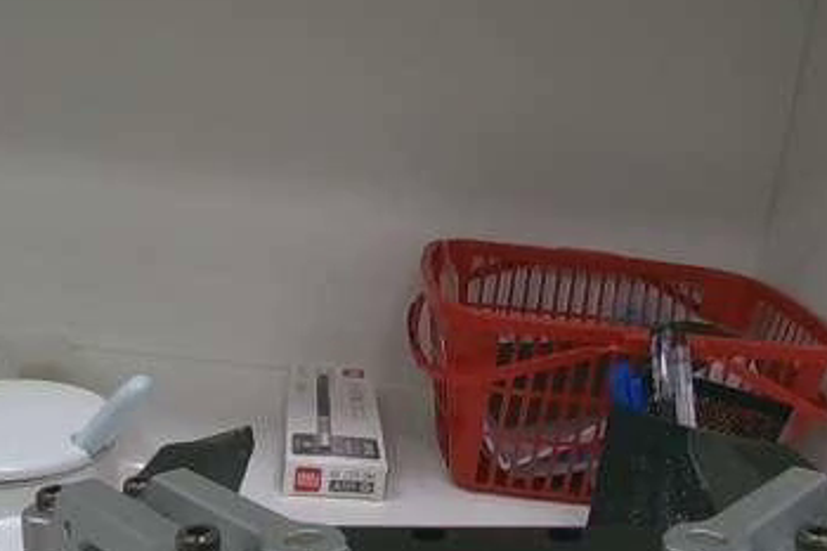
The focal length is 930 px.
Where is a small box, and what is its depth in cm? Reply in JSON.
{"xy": [331, 445], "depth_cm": 50.9}
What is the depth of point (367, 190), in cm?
63.3
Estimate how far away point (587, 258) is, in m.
0.644
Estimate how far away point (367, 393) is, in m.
0.583
